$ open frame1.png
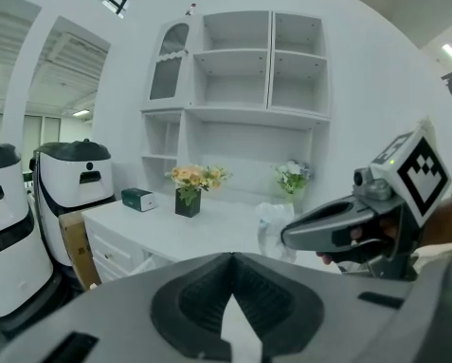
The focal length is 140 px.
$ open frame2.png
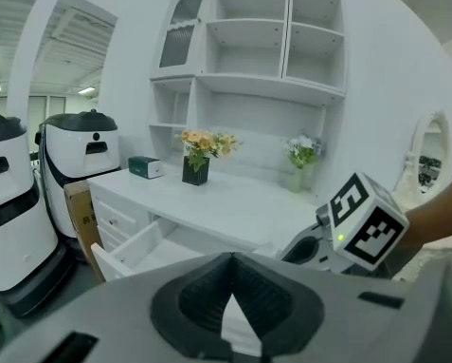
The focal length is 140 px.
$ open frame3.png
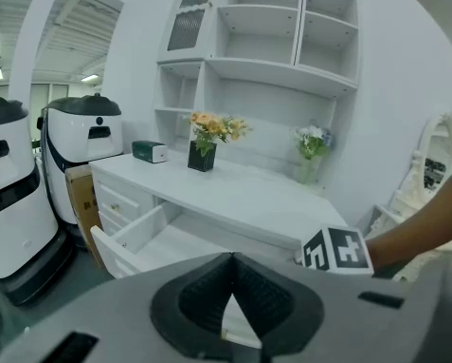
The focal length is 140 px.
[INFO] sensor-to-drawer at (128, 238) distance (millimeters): 290
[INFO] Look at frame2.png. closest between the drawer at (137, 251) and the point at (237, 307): point at (237, 307)
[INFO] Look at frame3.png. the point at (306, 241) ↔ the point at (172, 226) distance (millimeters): 398
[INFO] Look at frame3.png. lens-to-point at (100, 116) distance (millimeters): 731
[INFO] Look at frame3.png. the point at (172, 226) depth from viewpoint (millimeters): 446
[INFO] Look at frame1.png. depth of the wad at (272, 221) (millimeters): 167
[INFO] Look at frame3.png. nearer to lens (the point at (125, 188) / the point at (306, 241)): point at (306, 241)
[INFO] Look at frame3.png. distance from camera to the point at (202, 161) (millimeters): 597
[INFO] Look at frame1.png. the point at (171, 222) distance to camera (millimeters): 560
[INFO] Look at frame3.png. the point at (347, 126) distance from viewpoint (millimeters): 488
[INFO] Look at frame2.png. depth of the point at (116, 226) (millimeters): 497
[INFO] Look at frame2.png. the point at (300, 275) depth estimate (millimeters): 64
